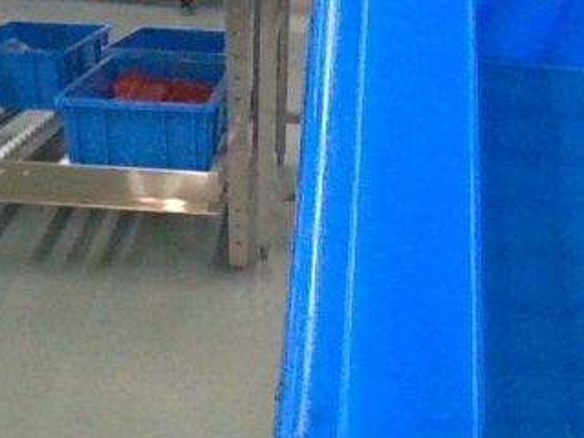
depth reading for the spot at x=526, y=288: 26 centimeters
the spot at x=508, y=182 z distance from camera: 28 centimeters
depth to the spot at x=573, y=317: 25 centimeters
